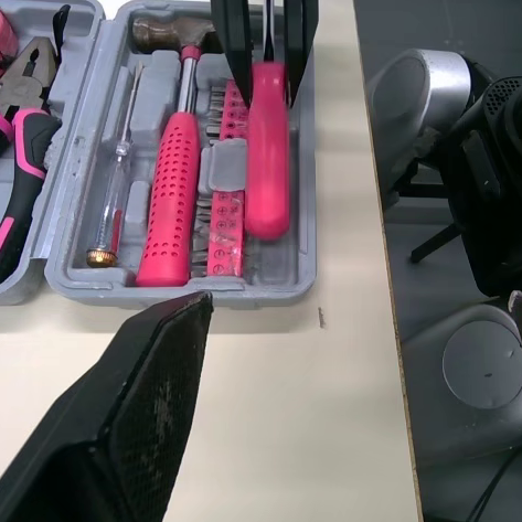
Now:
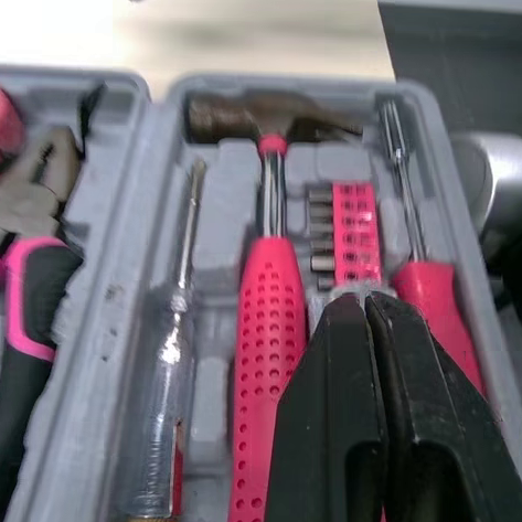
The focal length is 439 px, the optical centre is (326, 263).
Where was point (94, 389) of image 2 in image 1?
[68, 189]
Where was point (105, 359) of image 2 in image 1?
[74, 174]
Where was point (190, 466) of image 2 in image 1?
[125, 236]
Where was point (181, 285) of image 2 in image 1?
[123, 140]
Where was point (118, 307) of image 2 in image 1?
[82, 148]
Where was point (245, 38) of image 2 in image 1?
out of view
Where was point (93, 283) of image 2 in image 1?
[67, 135]
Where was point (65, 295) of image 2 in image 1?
[51, 143]
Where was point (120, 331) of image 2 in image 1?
[83, 160]
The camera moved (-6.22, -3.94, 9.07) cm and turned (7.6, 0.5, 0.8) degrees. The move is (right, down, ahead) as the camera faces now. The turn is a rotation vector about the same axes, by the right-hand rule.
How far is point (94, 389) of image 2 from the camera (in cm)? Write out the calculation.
Same point in image 1: (68, 189)
Lens distortion: small
Without the rotation = (68, 189) rotated by (-7.6, -0.5, -0.8) degrees = (66, 251)
Shift in y = 251 - 389 = -138 px
Pixels from centre = 251 - 263 = -12 px
Depth = (focal length × move down - pixels from centre × move ahead) / shift = (439 × (-3.94) - (-12) × 9.07) / (-138) = (-1729.66 - (-108.84)) / (-138) = -1620.82 / (-138) = 11.7 cm
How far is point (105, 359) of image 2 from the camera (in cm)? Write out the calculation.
Same point in image 1: (74, 174)
Lens distortion: small
Without the rotation = (74, 174) rotated by (-7.6, -0.5, -0.8) degrees = (72, 237)
Shift in y = 237 - 359 = -122 px
Pixels from centre = 237 - 263 = -26 px
Depth = (focal length × move down - pixels from centre × move ahead) / shift = (439 × (-3.94) - (-26) × 9.07) / (-122) = (-1729.66 - (-235.82)) / (-122) = -1493.84 / (-122) = 12.2 cm
